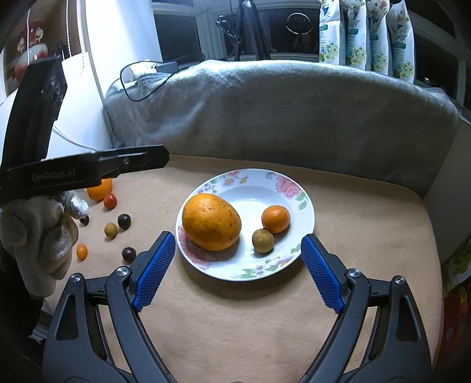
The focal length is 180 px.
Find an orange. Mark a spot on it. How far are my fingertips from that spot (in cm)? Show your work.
Where the fingertips would meet: pixel (238, 236), depth ≈ 12.9 cm
Orange: pixel (211, 222), depth ≈ 18.5 cm
Forward = object depth - fingertip depth = 18.5 - 12.9 = 5.6 cm
Right of the fingertips ≈ -2.7 cm
Down from the fingertips ≈ 0.1 cm
Distance = √(forward² + right² + down²) = √(5.6² + (-2.7)² + 0.1²) = 6.2 cm
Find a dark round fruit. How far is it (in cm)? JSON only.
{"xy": [128, 253], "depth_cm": 21.7}
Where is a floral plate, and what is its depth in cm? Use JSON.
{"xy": [250, 190], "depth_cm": 28.2}
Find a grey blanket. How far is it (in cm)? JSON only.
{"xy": [346, 120], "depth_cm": 21.7}
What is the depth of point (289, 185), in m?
0.258
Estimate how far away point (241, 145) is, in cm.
31.4
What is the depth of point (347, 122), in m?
0.218
